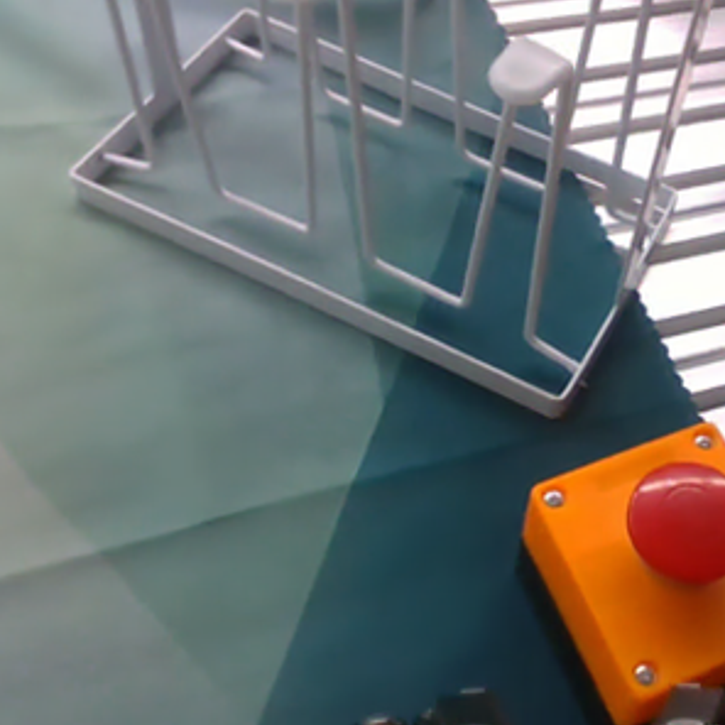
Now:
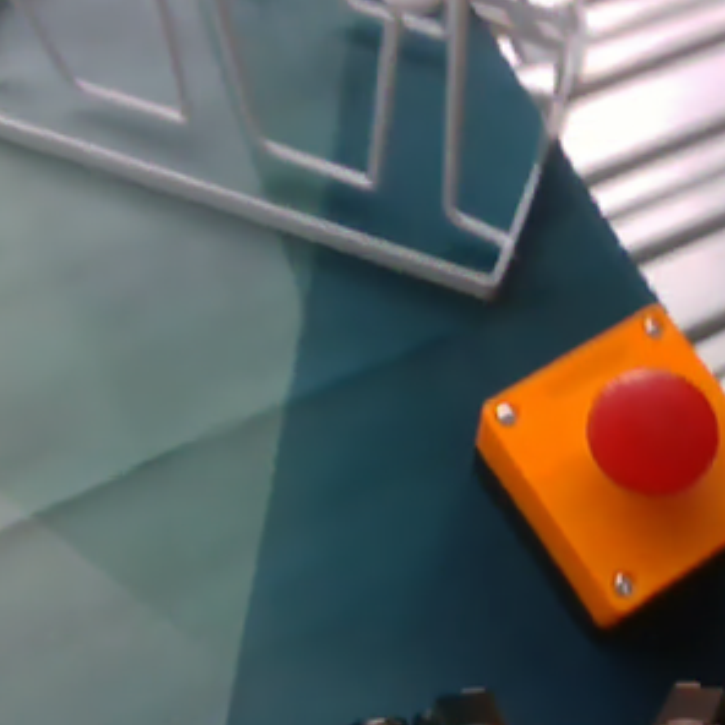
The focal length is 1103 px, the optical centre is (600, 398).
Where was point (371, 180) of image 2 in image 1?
[462, 301]
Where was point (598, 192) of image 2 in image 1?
[666, 341]
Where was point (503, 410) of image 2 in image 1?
[551, 494]
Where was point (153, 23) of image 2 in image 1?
[298, 158]
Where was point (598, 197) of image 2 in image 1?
[666, 343]
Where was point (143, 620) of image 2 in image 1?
[177, 663]
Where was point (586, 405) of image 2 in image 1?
[629, 493]
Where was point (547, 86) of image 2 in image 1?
[628, 242]
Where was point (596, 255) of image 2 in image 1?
[659, 391]
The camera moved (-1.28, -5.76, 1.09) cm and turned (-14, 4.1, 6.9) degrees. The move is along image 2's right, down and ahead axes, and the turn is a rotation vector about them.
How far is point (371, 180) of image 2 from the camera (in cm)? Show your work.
Same point in image 1: (462, 301)
Lens distortion: small
Without the rotation = (462, 301) rotated by (14, -4.1, -6.9) degrees = (343, 39)
Disparity in y = 39 - 180 = -141 px
Pixels from centre = 39 - 398 = -359 px
Depth = (focal length · move down - pixels from centre · move ahead) / disparity = (1103 · (-5.76) - (-359) · 1.09) / (-141) = (-6353.28 - (-391.31)) / (-141) = -5961.97 / (-141) = 42.3 cm
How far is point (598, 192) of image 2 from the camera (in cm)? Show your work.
Same point in image 1: (666, 341)
Lens distortion: small
Without the rotation = (666, 341) rotated by (14, -4.1, -6.9) degrees = (564, 59)
Disparity in y = 59 - 192 = -133 px
Pixels from centre = 59 - 398 = -339 px
Depth = (focal length · move down - pixels from centre · move ahead) / disparity = (1103 · (-5.76) - (-339) · 1.09) / (-133) = (-6353.28 - (-369.51)) / (-133) = -5983.77 / (-133) = 45.0 cm
